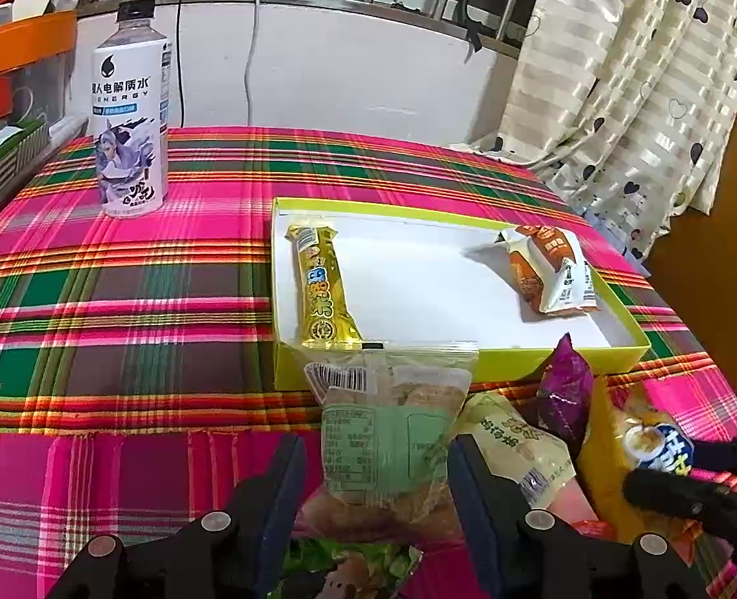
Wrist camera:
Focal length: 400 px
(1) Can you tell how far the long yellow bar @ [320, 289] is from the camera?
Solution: 0.226 m.
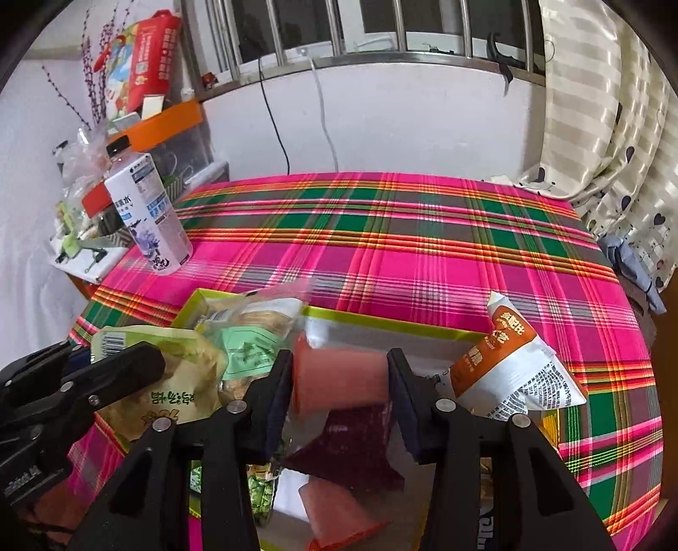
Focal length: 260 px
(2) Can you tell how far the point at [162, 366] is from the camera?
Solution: 0.092 m.
